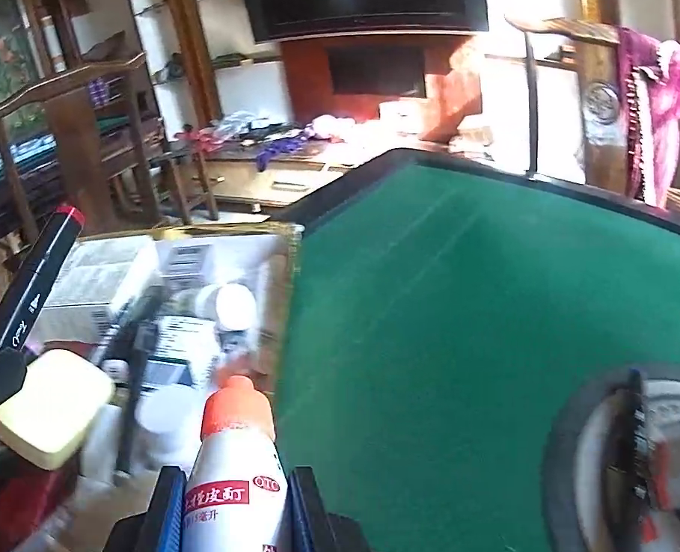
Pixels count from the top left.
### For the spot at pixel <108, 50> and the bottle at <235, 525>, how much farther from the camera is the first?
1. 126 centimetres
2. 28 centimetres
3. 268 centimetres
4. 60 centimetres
3

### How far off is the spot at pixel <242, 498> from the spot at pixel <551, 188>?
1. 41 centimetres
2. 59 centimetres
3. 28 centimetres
2

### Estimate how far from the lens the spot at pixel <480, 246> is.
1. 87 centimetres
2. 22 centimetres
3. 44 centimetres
3

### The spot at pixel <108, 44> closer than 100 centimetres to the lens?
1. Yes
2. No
2

